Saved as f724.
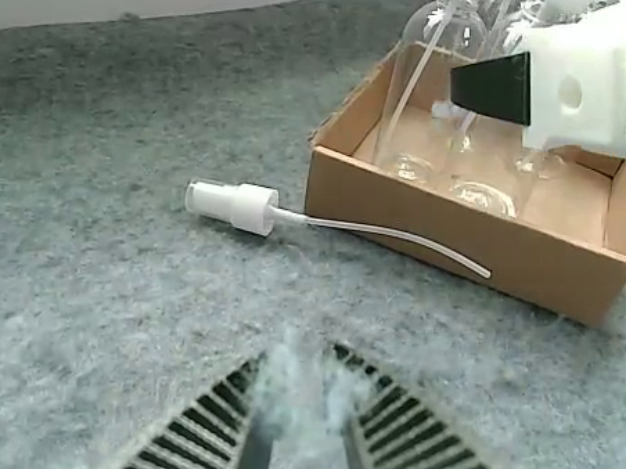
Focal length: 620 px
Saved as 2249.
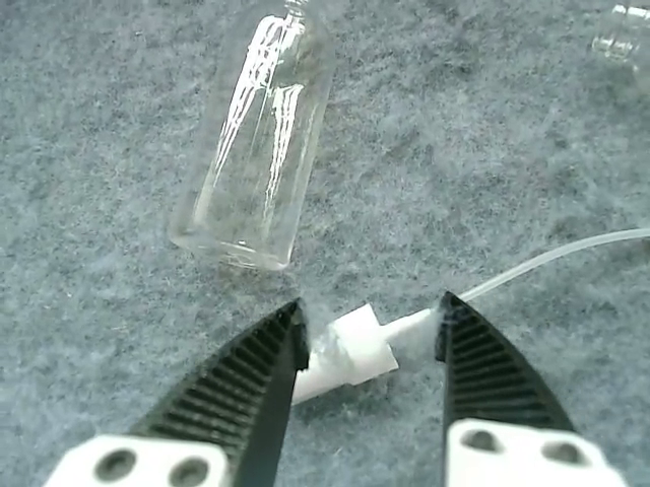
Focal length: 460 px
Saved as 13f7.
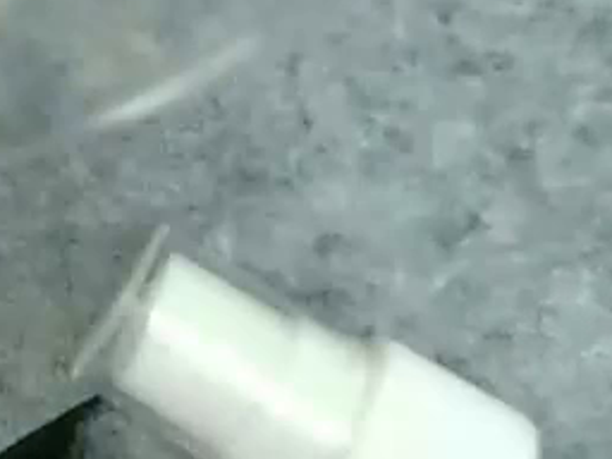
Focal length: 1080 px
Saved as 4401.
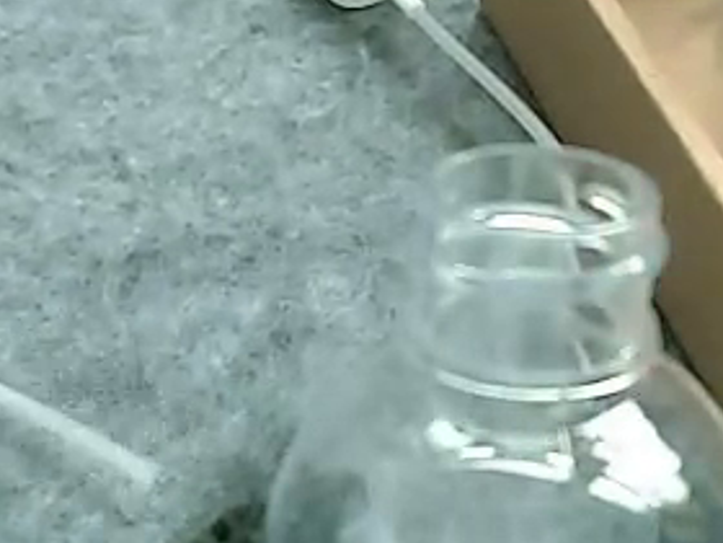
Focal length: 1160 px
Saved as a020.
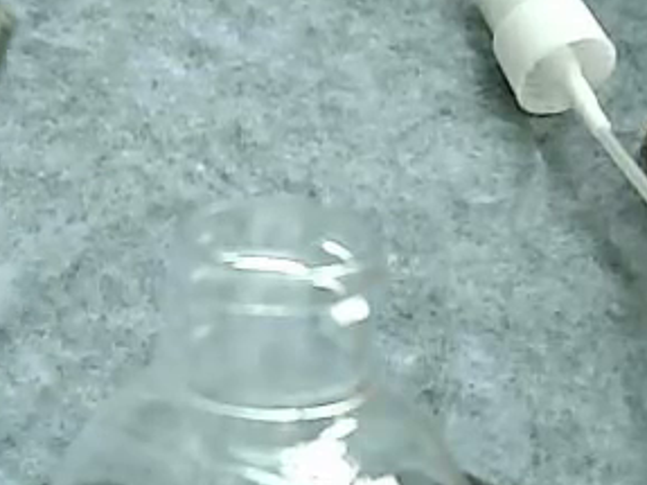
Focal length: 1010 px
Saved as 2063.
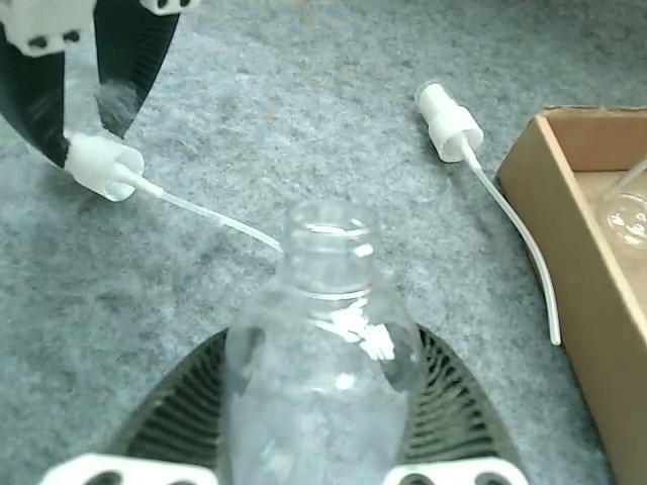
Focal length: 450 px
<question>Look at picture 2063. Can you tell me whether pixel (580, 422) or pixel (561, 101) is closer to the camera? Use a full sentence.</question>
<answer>Comparing pixel (580, 422) with pixel (561, 101), the nearer to the camera is pixel (580, 422).</answer>
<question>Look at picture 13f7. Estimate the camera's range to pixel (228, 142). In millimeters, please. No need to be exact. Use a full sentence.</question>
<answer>Pixel (228, 142) is at a depth of 104 mm.</answer>
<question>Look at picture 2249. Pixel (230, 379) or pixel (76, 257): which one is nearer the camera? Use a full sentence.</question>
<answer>In the depth comparison of pixel (230, 379) and pixel (76, 257), the closer one is pixel (230, 379).</answer>
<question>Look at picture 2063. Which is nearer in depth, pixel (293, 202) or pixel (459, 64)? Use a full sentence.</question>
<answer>Of pixel (293, 202) and pixel (459, 64), the one in front from the camera's view is pixel (293, 202).</answer>
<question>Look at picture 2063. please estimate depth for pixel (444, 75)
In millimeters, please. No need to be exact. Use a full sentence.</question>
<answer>Pixel (444, 75) lies at roughly 271 mm from the camera.</answer>
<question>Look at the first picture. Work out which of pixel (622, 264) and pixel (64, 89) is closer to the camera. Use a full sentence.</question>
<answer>From the camera's viewpoint, the closer of pixel (622, 264) and pixel (64, 89) is pixel (622, 264).</answer>
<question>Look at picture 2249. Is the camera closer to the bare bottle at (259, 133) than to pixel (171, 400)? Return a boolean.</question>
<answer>false</answer>
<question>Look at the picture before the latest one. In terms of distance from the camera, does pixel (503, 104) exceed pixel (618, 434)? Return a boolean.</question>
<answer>true</answer>
